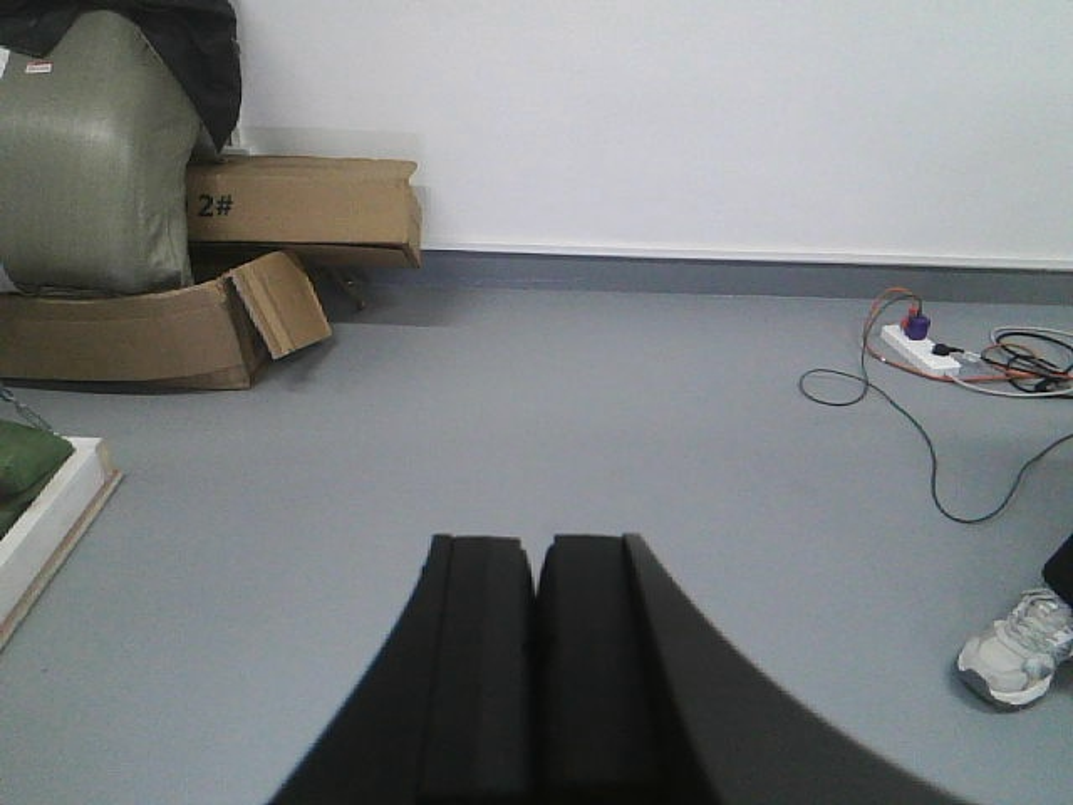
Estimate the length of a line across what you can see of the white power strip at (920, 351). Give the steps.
Physical span ~ 20.9 cm
Edges: (886, 325), (950, 375)
Apparent span = sqrt((950 - 886)**2 + (375 - 325)**2) = 81 px
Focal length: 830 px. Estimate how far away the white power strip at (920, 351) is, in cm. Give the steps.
Depth = focal length * physical span / apparent span = 830 * 20.9 / 81 = 214.2 cm
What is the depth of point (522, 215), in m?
2.202
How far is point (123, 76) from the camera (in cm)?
167.6
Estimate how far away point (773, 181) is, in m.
2.124
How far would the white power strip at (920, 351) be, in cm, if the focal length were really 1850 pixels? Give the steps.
Depth = focal length * physical span / apparent span = 1850 * 20.9 / 81 = 477.3 cm
